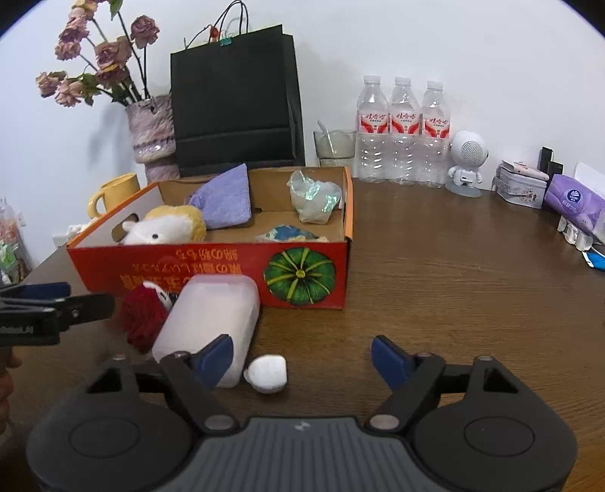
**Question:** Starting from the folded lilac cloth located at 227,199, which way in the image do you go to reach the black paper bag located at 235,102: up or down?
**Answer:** up

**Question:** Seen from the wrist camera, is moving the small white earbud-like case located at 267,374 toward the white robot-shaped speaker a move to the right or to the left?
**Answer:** right

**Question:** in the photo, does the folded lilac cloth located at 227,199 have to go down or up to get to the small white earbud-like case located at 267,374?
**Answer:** down

